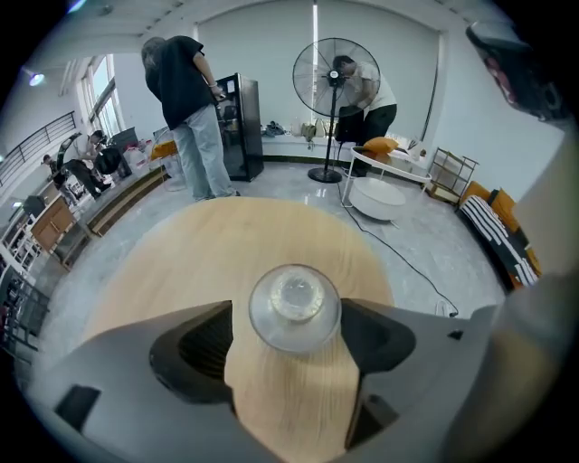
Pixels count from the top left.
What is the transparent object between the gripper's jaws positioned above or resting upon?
A round, light wooden tabletop.
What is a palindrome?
A palindrome is a word or phrase that reads the same forwards and backwards, such as "level".
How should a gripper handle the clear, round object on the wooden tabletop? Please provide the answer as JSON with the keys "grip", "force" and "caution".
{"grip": "Close the jaws evenly on opposite sides of the object", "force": "gentle", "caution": "Keep it upright and avoid squeezing it hard, as it may deform or slip"}
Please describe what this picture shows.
A gripper is positioned around a clear object over a round wooden table in a bright room, with several people, a large standing fan and assorted furniture in the background.
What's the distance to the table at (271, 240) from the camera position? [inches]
9.2 inches
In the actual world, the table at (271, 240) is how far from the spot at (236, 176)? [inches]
57.6 inches
